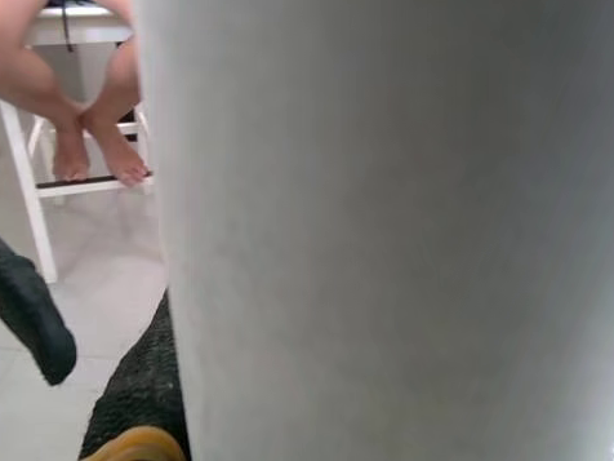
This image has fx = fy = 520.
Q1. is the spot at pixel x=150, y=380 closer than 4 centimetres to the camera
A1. no

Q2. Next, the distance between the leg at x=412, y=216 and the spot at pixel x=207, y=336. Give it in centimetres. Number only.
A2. 2.9

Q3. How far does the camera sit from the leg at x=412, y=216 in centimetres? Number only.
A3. 4.8

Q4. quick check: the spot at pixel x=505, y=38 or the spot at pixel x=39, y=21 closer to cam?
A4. spot at pixel x=505, y=38

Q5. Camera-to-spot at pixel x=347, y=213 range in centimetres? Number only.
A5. 4.9

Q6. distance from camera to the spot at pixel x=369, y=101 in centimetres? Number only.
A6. 4.5

